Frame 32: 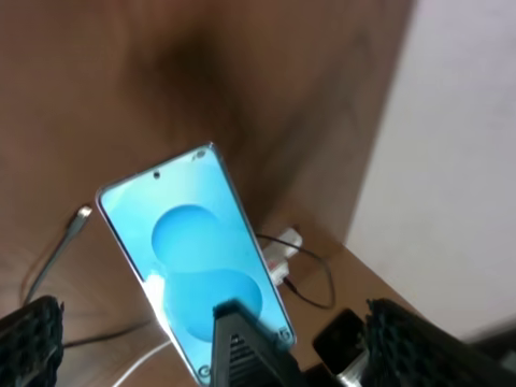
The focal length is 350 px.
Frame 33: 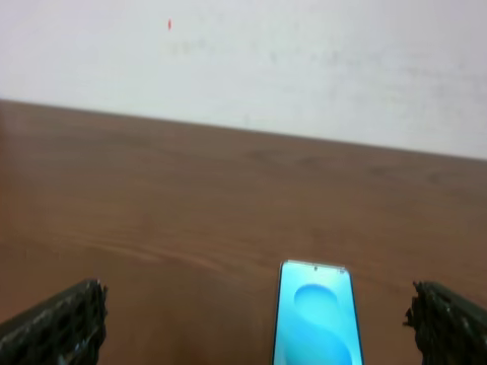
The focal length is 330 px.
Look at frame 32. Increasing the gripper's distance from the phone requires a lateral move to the right.
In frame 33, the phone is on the right.
